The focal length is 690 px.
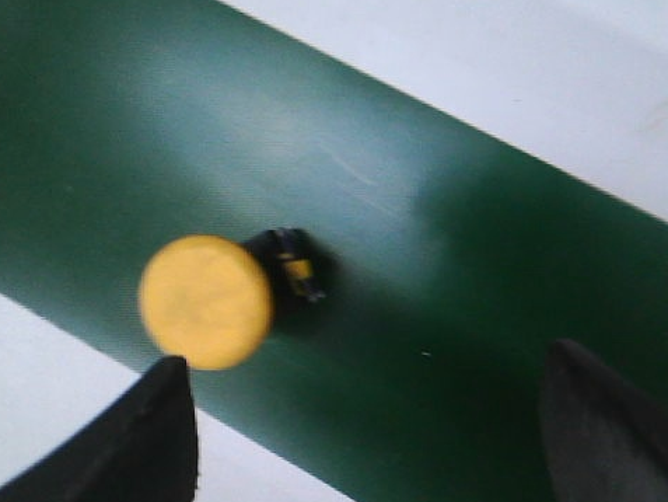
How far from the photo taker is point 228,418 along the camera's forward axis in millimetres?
276

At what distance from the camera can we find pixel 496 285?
0.254 meters

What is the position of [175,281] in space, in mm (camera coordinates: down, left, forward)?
(9, 46, 202)

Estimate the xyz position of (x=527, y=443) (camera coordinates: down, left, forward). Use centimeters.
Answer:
(7.0, -7.1, 25.6)

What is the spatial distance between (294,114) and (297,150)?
1.4 centimetres

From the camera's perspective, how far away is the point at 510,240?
252mm

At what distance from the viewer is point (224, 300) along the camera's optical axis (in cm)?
19.9

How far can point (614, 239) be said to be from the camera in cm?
24.5

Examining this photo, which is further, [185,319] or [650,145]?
[650,145]

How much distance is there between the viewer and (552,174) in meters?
0.247

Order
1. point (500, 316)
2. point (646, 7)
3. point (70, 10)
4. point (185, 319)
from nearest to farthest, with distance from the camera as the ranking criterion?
point (185, 319) < point (500, 316) < point (70, 10) < point (646, 7)

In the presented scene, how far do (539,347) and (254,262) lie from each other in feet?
0.379

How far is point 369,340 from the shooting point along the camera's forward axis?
0.264 meters

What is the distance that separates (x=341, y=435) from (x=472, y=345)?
0.201 ft

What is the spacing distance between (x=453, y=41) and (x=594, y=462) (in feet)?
0.852

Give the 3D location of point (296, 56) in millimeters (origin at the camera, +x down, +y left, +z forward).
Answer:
(-74, 14, 261)

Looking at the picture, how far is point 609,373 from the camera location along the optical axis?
9.8 cm

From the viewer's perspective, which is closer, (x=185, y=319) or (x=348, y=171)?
(x=185, y=319)

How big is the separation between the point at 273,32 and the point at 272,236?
7.8 centimetres

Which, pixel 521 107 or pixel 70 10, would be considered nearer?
pixel 70 10

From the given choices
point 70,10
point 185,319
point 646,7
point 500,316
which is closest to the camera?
point 185,319

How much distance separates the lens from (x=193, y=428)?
0.115 meters

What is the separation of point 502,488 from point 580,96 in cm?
17.4
